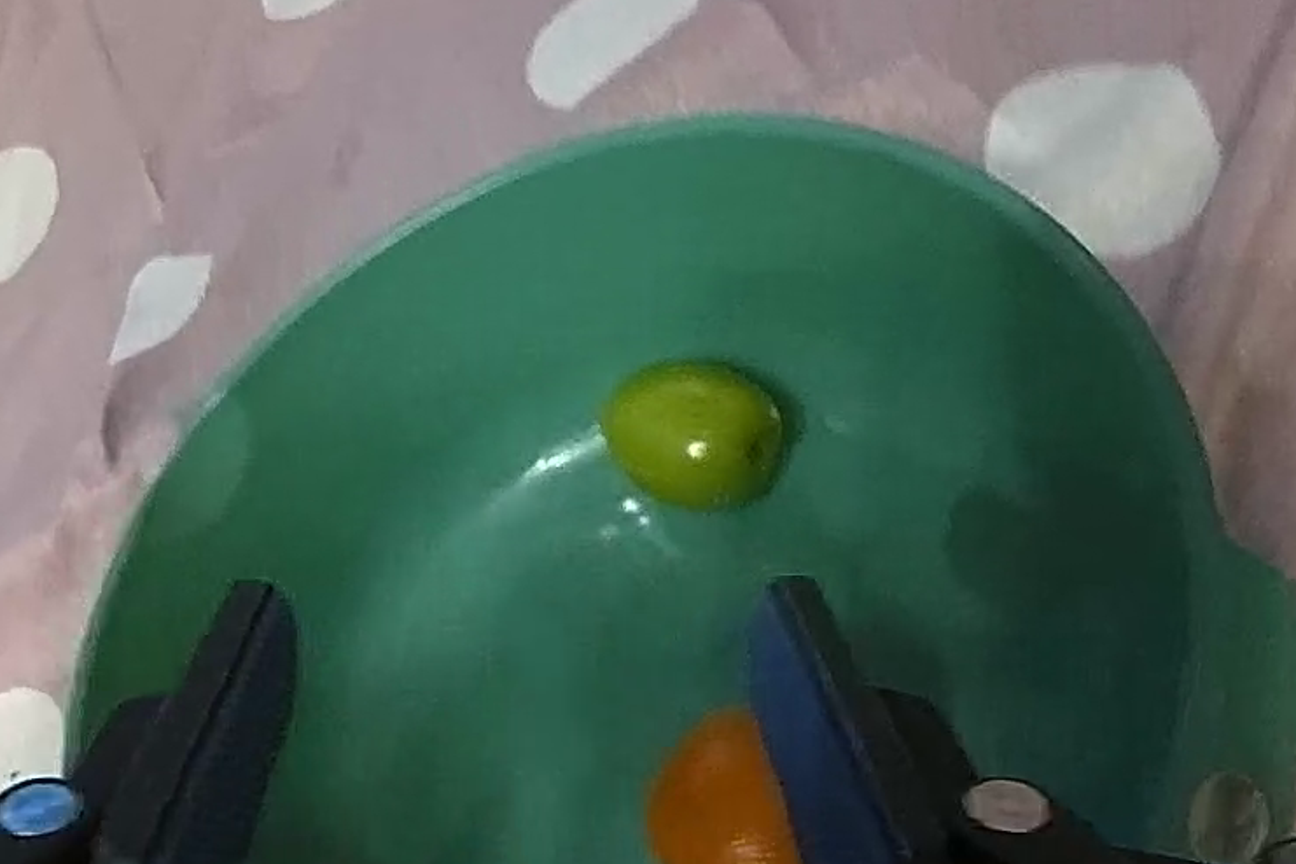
Determine the physical width of the yellow-green fruit at (x=695, y=431). In mm, please. Return JSON.

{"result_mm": 40}

How far are the yellow-green fruit at (x=695, y=431) and the orange fruit at (x=714, y=817) from each other, in mm? Return JSON.

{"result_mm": 92}

